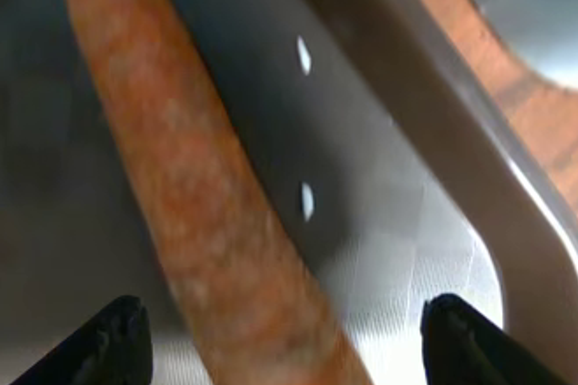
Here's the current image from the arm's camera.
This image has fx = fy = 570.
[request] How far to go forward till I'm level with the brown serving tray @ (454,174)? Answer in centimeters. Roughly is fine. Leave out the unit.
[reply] 3
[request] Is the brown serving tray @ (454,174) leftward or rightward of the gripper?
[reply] right
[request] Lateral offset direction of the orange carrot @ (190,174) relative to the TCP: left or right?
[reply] left
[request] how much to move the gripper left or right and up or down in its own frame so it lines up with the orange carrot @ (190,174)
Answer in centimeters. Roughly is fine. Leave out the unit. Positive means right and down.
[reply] [-1, -2]
